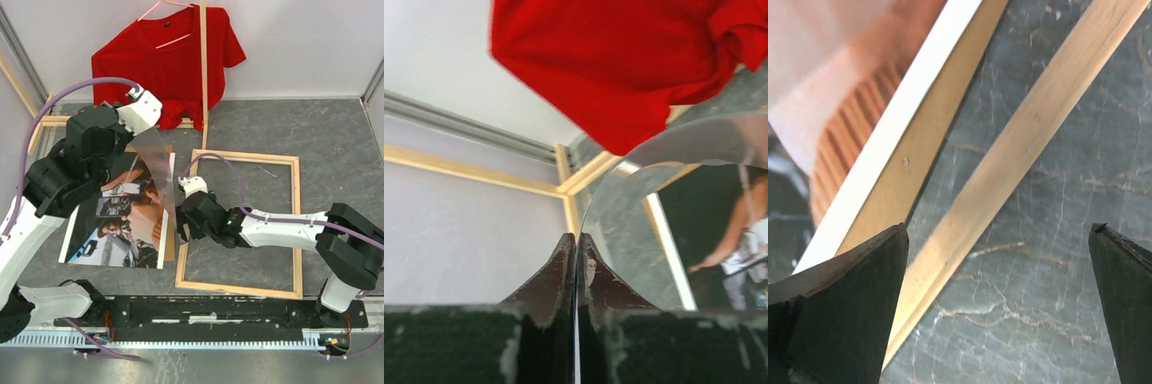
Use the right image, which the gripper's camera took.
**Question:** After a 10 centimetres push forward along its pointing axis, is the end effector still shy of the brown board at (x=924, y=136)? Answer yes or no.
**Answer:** no

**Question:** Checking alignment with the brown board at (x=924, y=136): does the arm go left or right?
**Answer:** left

